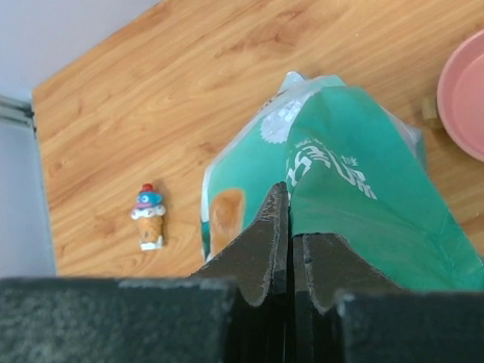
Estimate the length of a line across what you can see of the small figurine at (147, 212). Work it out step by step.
True size: about 7.9 cm
Endpoints: (145, 249), (149, 184)
Apparent size = sqrt((149 - 145)^2 + (249 - 184)^2) = 65 px
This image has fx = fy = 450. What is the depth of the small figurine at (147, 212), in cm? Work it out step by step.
Depth = focal length * true size / apparent size = 450 * 7.9 / 65 = 54.7 cm
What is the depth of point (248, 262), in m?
0.085
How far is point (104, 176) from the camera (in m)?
0.622
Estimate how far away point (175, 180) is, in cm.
57.0
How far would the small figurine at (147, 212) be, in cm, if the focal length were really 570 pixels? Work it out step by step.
Depth = focal length * true size / apparent size = 570 * 7.9 / 65 = 69.3 cm
